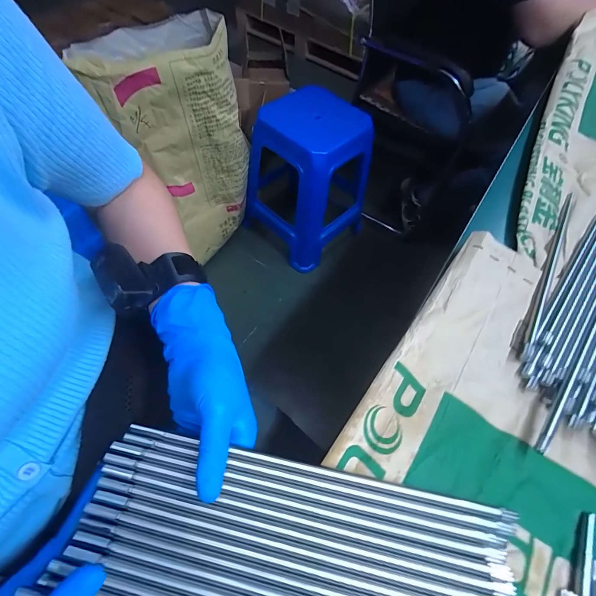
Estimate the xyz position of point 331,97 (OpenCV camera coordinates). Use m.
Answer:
(0.105, -0.633, 1.012)

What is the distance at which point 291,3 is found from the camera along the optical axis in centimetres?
196.8

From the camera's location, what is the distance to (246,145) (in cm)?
103.9

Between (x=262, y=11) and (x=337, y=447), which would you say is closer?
(x=337, y=447)

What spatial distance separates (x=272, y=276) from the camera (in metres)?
1.261

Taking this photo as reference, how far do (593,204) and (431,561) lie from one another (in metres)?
0.457

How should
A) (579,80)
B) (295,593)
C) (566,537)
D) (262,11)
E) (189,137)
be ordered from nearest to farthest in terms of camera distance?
(295,593)
(566,537)
(579,80)
(189,137)
(262,11)

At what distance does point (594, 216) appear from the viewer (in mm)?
396

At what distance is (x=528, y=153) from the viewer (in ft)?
1.473

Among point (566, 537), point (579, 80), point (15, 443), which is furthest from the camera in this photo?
point (579, 80)

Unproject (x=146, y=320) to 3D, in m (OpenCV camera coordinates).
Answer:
(-0.148, 0.022, 0.314)

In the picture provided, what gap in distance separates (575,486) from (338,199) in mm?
1239

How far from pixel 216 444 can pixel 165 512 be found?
0.196ft

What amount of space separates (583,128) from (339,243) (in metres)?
0.911

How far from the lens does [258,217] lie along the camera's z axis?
1244mm

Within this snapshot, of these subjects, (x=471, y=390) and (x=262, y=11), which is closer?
(x=471, y=390)

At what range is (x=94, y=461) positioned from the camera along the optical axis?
0.293 meters

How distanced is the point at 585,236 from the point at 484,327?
0.207m

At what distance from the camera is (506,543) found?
0.713 feet

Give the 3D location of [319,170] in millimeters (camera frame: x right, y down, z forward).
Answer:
(64, -386, 972)

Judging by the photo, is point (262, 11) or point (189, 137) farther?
point (262, 11)

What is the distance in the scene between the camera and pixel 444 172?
1163 mm

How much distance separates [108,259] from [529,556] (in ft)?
1.277
